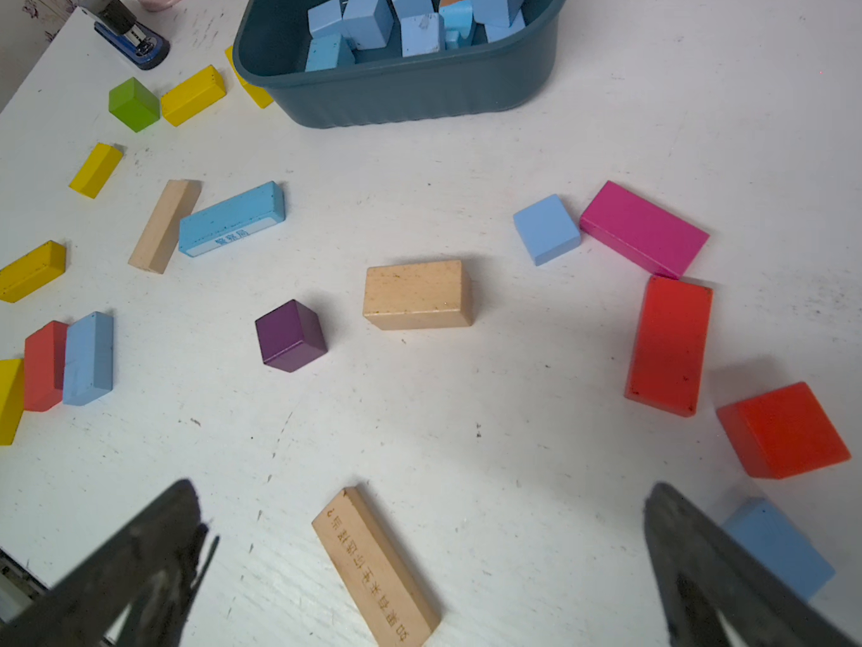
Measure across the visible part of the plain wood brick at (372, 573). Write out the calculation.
Real size: about 3.0 cm
Edge pixels: (347, 589), (400, 557)
Size in pixels = sqrt((400 - 347)^2 + (589 - 557)^2) = 62 px
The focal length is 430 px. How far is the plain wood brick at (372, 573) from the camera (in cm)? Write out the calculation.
Distance = focal length * real size / size in pixels = 430 * 3.0 / 62 = 20.8 cm
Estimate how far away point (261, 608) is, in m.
0.235
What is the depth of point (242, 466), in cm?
26.8
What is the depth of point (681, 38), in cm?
29.3
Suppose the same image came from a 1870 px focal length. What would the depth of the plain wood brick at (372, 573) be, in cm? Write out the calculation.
Distance = focal length * real size / size in pixels = 1870 * 3.0 / 62 = 90.5 cm
